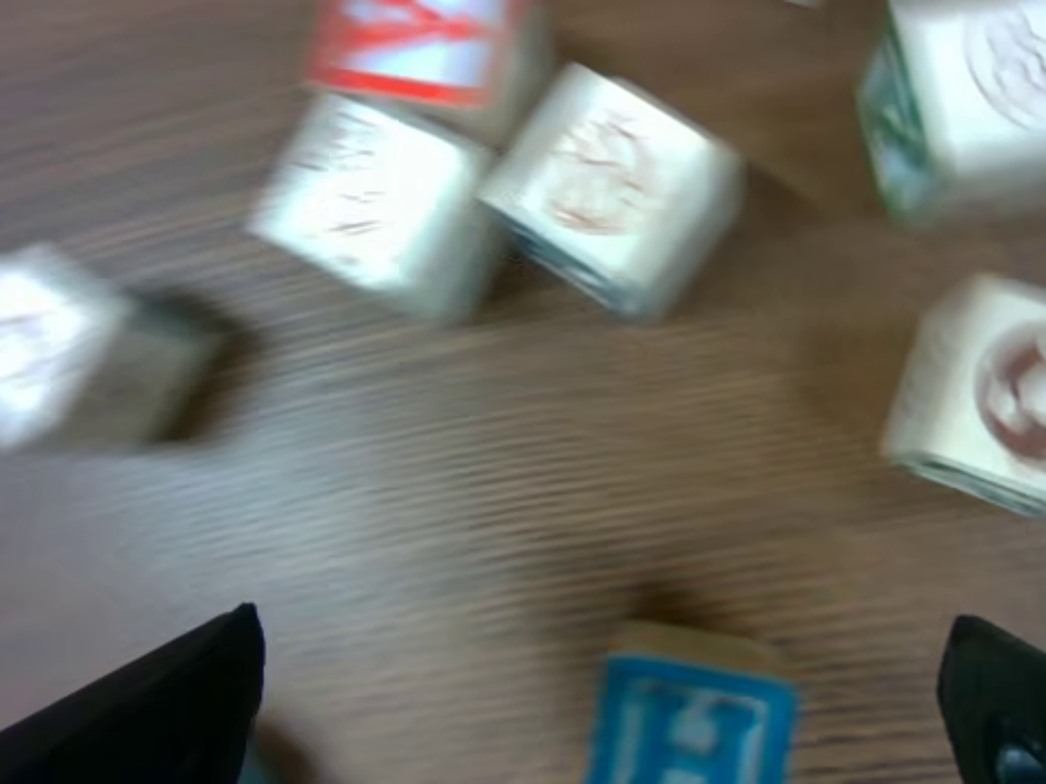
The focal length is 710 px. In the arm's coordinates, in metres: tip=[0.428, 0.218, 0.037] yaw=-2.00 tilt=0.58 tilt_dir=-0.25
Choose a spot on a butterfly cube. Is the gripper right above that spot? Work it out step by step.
Butterfly cube: at (996, 105)
Going straight down, the gripper lands at: (628, 600)
Offset right in the picture: about 0.063 m
Offset up in the picture: about 0.084 m
Picture right, in the arm's axes = (cos(yaw), sin(yaw)) = (cos(-2.00), sin(-2.00)) = (-0.416, -0.909)
Picture up, in the arm's axes = (-sin(yaw), cos(yaw)) = (0.909, -0.416)
Move = offset right * picture right + offset up * picture up = 0.063 * (-0.416, -0.909) + 0.084 * (0.909, -0.416) = (0.050, -0.092) m
Goal = tip + move = (0.428, 0.218) + (0.050, -0.092) = (0.478, 0.126) m
Distance to move = sqrt(0.050^2 + (-0.092)^2) = 0.105 m
Lined up (within 0.02 m)? 0.105 >= 0.02, so no
